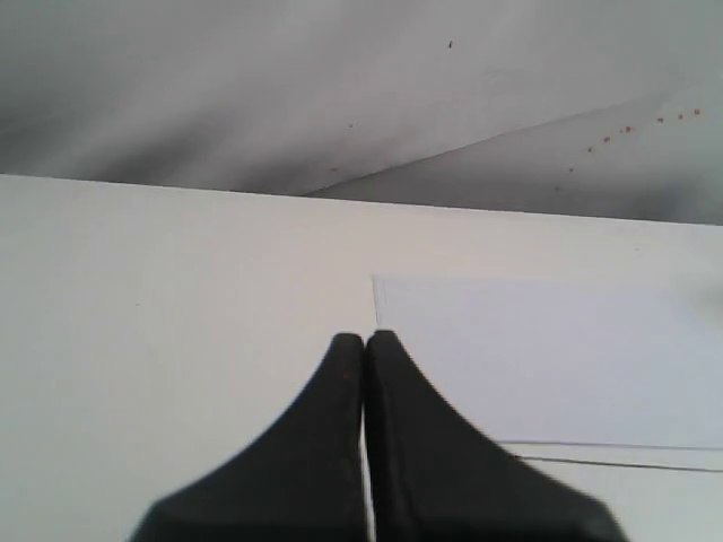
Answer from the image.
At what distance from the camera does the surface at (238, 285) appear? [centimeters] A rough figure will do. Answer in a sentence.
In this image, the depth of the surface at (238, 285) is roughly 51 cm.

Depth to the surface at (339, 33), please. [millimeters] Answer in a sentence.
From the viewpoint of this photo, the surface at (339, 33) is 695 mm away.

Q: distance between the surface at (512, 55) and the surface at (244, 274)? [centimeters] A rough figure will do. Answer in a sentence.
The surface at (512, 55) and the surface at (244, 274) sit about 46 cm from each other.

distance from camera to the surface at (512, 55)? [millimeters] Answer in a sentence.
The estimated depth of the surface at (512, 55) from the camera is 724 mm.

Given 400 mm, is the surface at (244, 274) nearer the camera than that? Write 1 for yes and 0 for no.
0

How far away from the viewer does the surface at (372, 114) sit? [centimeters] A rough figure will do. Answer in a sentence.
In this image, the depth of the surface at (372, 114) is roughly 76 cm.

